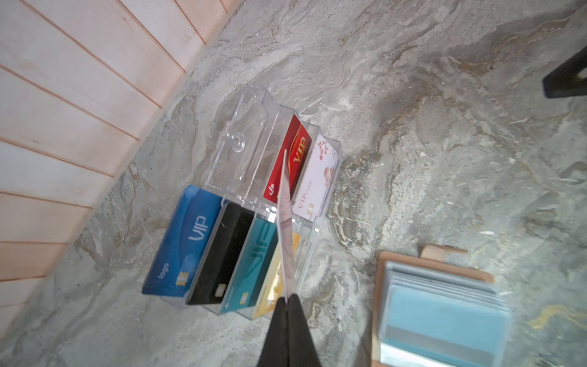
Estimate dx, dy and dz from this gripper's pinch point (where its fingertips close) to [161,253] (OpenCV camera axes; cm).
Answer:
(-10.4, -0.1, 7.8)

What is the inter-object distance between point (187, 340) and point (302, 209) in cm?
21.9

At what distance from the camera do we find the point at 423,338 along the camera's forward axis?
190 millimetres

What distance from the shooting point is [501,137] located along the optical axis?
0.230 m

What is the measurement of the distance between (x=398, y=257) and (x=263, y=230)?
0.149 m

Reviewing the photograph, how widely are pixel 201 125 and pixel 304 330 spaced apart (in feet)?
1.077

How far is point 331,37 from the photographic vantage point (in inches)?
12.16

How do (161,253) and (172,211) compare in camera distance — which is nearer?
(161,253)

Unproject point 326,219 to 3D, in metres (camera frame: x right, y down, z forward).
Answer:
(0.048, 0.035, 0.255)

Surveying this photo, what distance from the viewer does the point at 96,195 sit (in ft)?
1.220

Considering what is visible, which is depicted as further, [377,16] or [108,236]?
[108,236]

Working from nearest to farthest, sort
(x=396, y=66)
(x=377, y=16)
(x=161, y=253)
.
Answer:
(x=161, y=253) < (x=396, y=66) < (x=377, y=16)

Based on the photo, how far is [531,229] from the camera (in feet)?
0.680

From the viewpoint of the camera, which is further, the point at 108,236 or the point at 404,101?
the point at 108,236

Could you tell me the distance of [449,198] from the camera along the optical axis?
0.753 ft

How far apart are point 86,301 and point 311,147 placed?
1.296 ft

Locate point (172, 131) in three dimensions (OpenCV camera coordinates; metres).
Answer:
(-0.190, -0.089, 0.340)

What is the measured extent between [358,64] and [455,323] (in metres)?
0.298

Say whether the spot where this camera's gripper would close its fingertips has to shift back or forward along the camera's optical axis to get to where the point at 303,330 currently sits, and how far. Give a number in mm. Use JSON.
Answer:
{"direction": "back", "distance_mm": 23}

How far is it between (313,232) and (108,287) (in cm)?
31.5

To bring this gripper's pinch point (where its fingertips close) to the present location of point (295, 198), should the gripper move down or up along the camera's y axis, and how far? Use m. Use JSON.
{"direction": "up", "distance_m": 0.042}

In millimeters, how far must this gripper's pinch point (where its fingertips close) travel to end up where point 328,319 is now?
169

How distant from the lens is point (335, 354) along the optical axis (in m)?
0.223

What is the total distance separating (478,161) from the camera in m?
0.231

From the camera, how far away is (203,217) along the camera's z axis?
0.618 ft

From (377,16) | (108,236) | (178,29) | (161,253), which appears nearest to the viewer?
(161,253)

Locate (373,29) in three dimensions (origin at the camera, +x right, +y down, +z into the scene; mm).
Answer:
(124, -215, 295)
